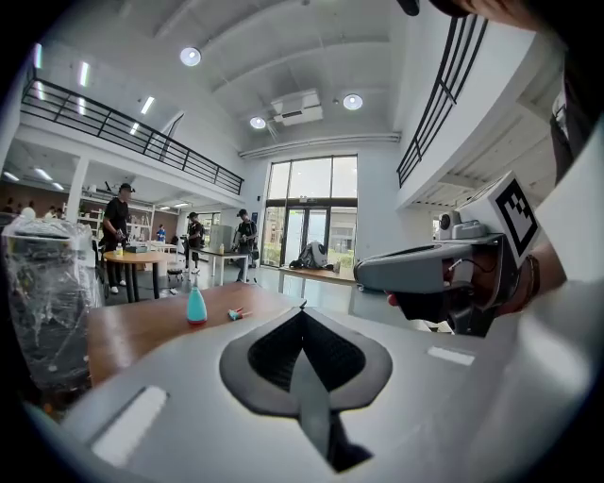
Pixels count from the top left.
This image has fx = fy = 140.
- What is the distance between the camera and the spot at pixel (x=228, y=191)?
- 4.77 m
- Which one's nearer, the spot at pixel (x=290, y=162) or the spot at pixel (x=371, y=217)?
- the spot at pixel (x=371, y=217)
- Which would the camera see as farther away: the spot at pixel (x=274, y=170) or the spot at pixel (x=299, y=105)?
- the spot at pixel (x=274, y=170)
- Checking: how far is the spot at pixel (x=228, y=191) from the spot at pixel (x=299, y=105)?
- 3.67 m
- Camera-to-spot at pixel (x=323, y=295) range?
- 2.99 m
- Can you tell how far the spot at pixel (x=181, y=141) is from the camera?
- 2.99 m
